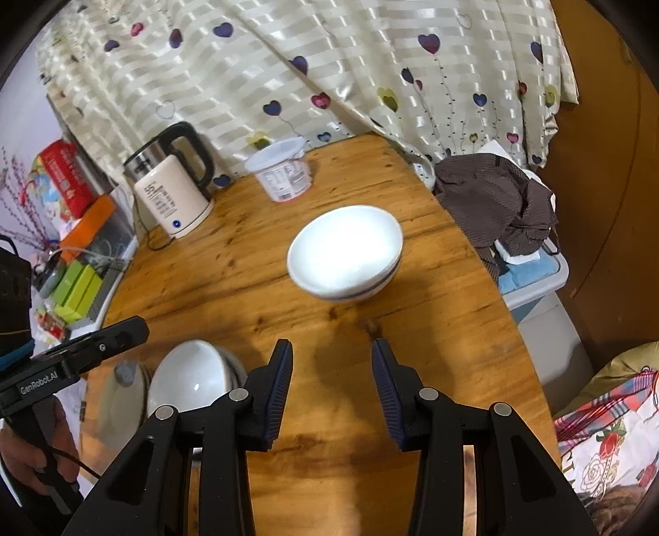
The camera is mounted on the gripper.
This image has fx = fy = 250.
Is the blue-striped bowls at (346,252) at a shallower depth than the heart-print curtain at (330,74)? yes
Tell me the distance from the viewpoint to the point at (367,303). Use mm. Roughly 258 millimetres from the viewpoint.
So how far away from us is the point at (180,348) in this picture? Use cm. It's about 22.0 centimetres away.
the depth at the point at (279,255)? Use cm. Maybe 35.4 centimetres.
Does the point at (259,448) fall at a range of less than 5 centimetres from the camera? no
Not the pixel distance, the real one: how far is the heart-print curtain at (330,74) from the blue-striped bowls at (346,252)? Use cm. Around 43.1 centimetres.
